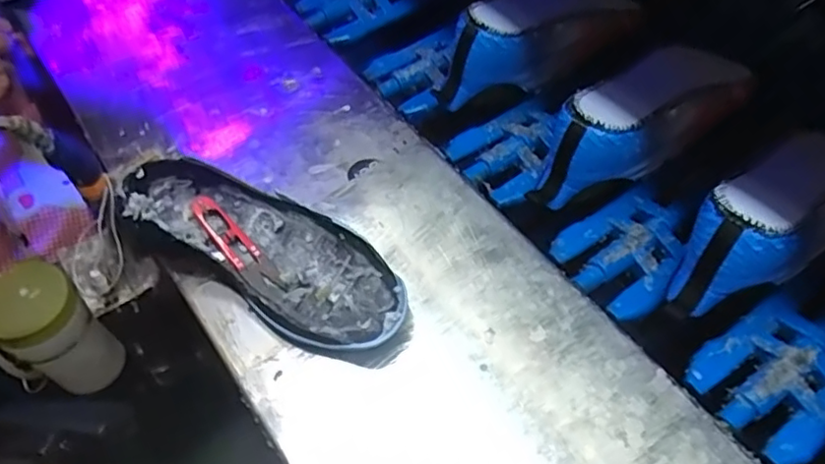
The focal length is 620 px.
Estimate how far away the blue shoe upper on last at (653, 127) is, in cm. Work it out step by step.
Opposite edges: (527, 196), (752, 75)
True span: about 22.4 cm
Span in pixels = sqrt((752 - 527)^2 + (196 - 75)^2) = 255 px
Depth = focal length * true span / span in pixels = 620 * 22.4 / 255 = 54.5 cm
